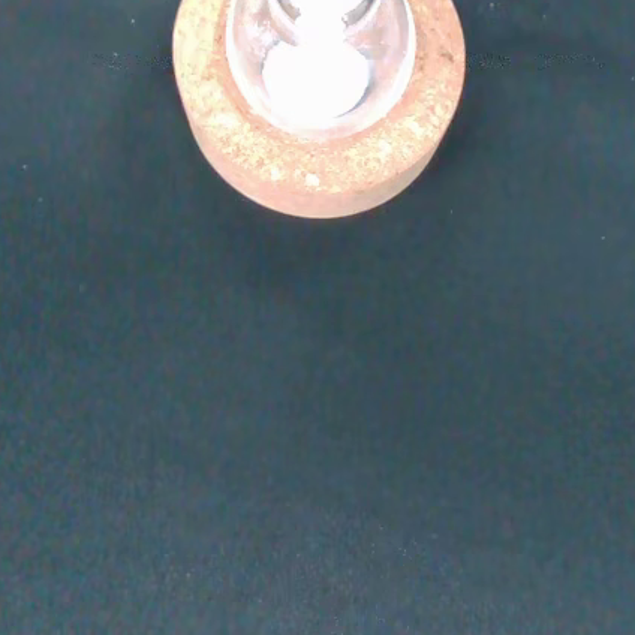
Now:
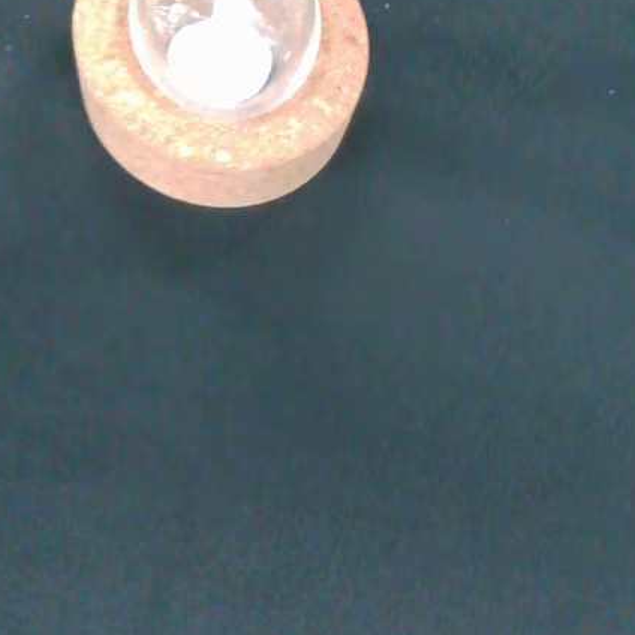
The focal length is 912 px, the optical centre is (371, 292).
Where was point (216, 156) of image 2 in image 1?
[306, 180]
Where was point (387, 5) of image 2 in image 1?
[492, 4]
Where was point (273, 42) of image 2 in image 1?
[368, 59]
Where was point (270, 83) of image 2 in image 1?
[364, 100]
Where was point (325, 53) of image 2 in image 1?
[420, 71]
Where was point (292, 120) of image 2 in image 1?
[383, 142]
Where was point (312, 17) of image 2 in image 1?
[406, 35]
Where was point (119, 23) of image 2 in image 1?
[216, 41]
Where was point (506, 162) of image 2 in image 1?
[608, 173]
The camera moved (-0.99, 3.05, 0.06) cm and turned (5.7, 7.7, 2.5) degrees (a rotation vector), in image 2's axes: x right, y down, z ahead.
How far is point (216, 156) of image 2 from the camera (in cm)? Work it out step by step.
Match in image 1: (306, 180)
Lens distortion: small
Corrected for the turn = (306, 180) rotated by (-5.7, -7.7, -2.5) degrees = (179, 276)
Disparity in y = 276 - 156 = 120 px
Pixels from centre = 276 - 292 = -16 px
Depth = (focal length × move down - pixels from centre × move ahead) / disparity = (912 × 3.05 - (-16) × 0.06) / 120 = (2781.6 - (-0.96)) / 120 = 2782.56 / 120 = 23.2 cm
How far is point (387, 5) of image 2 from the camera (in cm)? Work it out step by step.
Match in image 1: (492, 4)
Lens distortion: small
Corrected for the turn = (492, 4) rotated by (-5.7, -7.7, -2.5) degrees = (357, 101)
Disparity in y = 101 - 5 = 96 px
Pixels from centre = 101 - 292 = -191 px
Depth = (focal length × move down - pixels from centre × move ahead) / disparity = (912 × 3.05 - (-191) × 0.06) / 96 = (2781.6 - (-11.46)) / 96 = 2793.06 / 96 = 29.1 cm
